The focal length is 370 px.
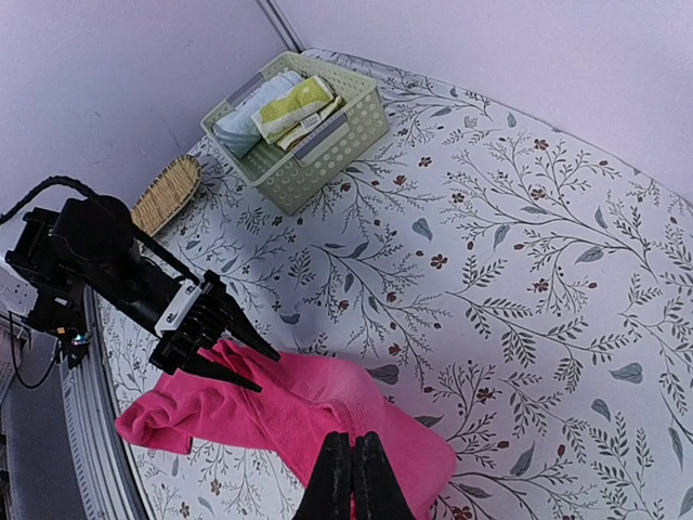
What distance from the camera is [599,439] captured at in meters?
0.227

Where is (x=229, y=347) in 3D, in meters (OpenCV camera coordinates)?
(-0.127, 0.095, 0.372)

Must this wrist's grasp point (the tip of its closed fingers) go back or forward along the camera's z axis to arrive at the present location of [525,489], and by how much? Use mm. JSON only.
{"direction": "forward", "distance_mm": 141}

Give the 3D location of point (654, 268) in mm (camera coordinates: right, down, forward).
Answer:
(290, 10, 267)

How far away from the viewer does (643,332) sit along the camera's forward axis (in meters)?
0.249

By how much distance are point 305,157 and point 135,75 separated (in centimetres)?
51.0

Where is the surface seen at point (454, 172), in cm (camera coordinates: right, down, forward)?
(12.5, -10.0, 41.7)

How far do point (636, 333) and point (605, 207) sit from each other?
135 mm

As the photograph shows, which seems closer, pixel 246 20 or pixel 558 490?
pixel 558 490

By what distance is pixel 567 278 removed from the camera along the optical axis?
0.997 ft

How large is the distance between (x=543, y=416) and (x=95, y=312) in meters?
0.750

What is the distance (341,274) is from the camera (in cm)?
41.4

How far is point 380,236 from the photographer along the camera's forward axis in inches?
16.39

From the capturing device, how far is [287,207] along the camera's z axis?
1.565 ft

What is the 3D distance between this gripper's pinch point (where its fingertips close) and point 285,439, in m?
0.275

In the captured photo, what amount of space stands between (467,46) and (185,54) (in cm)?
59.3

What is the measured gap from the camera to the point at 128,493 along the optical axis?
38.1 cm

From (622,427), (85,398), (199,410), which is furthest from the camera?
(85,398)

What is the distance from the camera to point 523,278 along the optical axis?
32.4 centimetres

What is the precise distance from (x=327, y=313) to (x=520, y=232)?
22.0cm

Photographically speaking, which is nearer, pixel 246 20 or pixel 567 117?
pixel 567 117

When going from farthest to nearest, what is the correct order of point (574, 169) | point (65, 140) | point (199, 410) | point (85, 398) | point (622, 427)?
point (65, 140), point (85, 398), point (199, 410), point (574, 169), point (622, 427)

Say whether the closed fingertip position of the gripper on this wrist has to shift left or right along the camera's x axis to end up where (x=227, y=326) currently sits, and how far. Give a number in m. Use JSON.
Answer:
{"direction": "left", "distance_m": 0.105}

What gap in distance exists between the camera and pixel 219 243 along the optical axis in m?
0.533

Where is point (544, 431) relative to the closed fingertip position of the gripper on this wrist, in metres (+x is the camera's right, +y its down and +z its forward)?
(0.160, 0.091, 0.159)

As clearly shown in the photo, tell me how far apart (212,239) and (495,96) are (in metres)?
0.462
